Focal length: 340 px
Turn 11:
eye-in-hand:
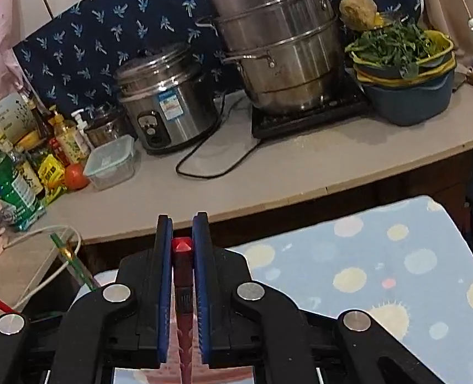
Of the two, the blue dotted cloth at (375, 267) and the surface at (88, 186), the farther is the surface at (88, 186).
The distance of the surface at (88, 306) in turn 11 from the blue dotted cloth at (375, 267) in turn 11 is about 0.45 m.
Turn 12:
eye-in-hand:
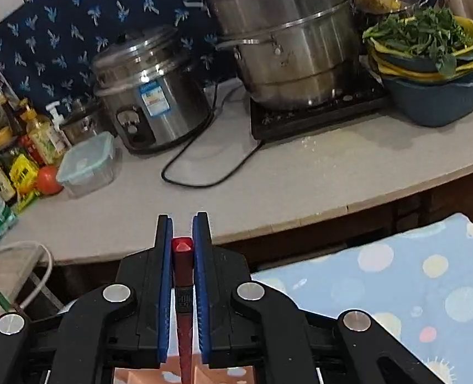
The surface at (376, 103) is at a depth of 0.61 m.
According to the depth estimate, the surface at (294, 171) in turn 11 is 0.67 m from the camera.
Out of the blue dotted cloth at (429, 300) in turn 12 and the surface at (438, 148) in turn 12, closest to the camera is the blue dotted cloth at (429, 300) in turn 12.
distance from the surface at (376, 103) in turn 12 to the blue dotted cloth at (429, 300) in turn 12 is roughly 0.39 m
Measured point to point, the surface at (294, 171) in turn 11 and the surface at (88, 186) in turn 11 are 0.62 m apart.
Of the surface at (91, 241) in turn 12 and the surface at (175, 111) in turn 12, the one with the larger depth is the surface at (175, 111) in turn 12.
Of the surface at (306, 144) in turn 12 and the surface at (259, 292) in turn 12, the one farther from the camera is the surface at (306, 144) in turn 12.
